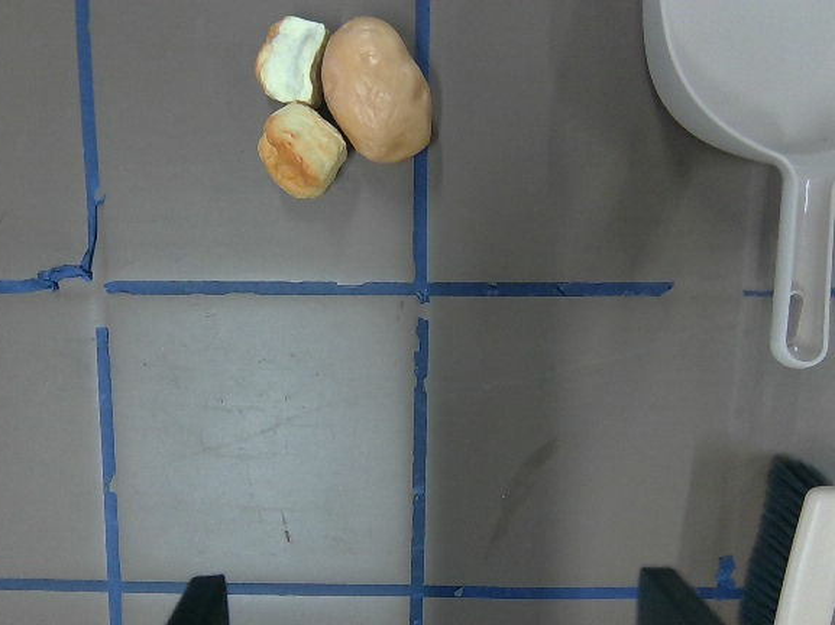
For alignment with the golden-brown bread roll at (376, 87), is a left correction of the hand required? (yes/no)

yes

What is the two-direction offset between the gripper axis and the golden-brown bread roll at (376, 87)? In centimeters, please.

Move the gripper 1.4 cm left and 19.1 cm up.

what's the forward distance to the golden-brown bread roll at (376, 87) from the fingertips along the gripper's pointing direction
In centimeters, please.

28.1 cm along the approach axis.

